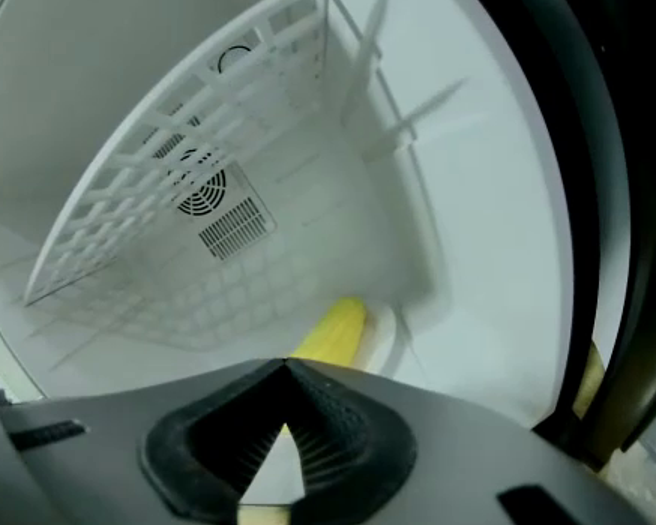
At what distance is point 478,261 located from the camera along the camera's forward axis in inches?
4.72

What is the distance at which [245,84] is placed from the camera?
108mm

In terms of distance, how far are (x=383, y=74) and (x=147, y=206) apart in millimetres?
218

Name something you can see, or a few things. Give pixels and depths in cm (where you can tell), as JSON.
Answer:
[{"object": "black door seal", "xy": [652, 174]}, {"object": "corn", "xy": [334, 330], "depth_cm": 21.5}]

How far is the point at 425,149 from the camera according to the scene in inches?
4.11

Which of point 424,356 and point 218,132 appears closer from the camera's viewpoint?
point 218,132

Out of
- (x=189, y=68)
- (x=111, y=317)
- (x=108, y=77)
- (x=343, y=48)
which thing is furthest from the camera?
(x=111, y=317)

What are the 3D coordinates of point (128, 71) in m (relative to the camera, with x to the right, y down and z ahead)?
(-0.209, -0.212, 0.140)

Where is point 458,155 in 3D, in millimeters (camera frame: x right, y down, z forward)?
(56, -44, 85)

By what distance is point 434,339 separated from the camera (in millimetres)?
198

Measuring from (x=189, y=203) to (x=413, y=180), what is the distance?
0.801 ft

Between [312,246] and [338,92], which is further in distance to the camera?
[312,246]

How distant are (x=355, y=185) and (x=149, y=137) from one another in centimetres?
27.0

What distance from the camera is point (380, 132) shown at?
0.451 feet

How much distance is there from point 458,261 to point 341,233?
14.4 cm

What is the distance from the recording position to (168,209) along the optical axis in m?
0.223

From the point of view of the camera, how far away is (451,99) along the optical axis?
0.067 m

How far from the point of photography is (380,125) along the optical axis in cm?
13.0
